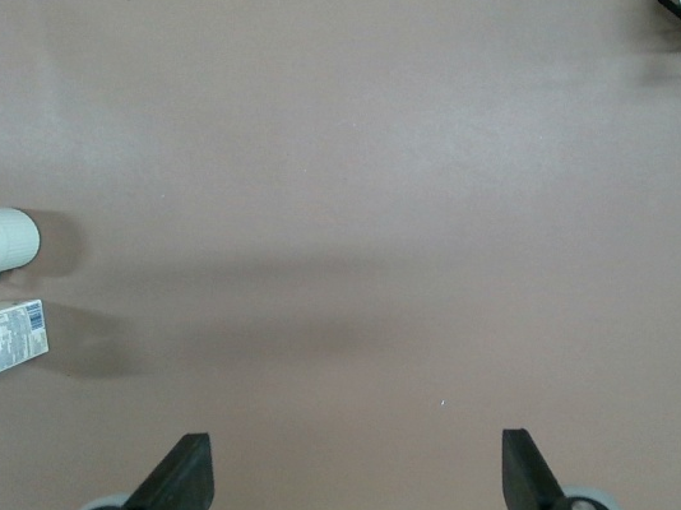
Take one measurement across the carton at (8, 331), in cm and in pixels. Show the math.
Real span ≈ 6.9 cm
Edges: (3, 309), (17, 365)
Span in the image = √((17 - 3)² + (365 - 309)²) = 58 px
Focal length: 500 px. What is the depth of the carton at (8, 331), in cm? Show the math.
Depth = focal length · real span / span in the image = 500 · 6.9 / 58 = 59.5 cm
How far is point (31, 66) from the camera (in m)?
0.592
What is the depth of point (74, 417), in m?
0.663
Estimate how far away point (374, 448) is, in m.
0.656
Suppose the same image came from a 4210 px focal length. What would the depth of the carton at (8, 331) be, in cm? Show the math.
Depth = focal length · real span / span in the image = 4210 · 6.9 / 58 = 500.8 cm
